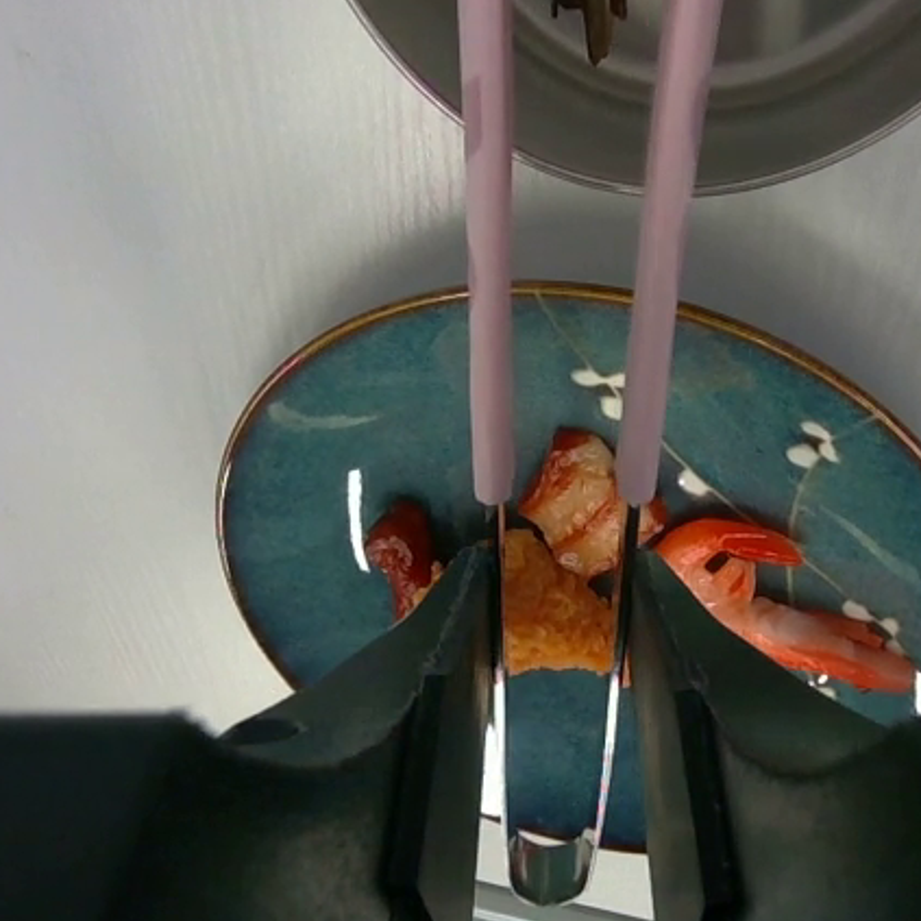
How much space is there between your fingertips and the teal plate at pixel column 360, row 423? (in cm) 9.4
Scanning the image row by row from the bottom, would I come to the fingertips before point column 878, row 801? no
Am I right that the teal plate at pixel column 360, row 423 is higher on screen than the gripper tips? yes
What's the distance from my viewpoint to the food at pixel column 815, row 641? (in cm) 22.8
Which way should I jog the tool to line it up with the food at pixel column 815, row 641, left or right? right
